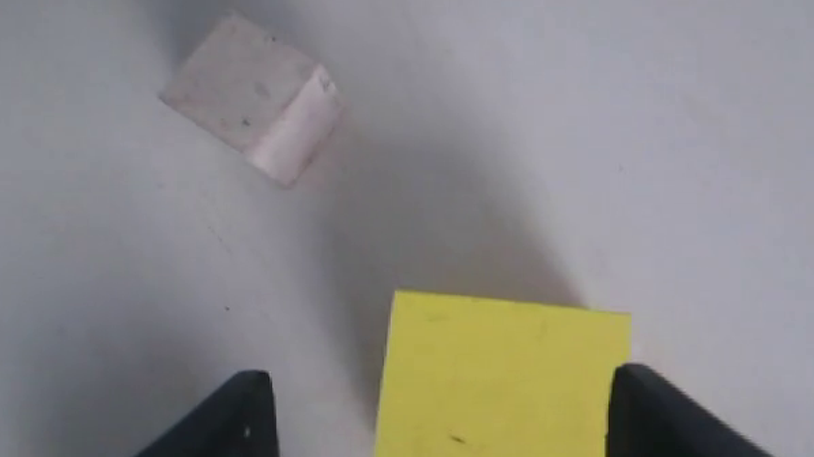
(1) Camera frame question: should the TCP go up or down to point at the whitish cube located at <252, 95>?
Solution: Up.
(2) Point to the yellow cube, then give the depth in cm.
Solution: <498, 426>, 16.7 cm
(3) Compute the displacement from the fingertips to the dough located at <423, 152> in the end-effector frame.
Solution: I can't spot any dough.
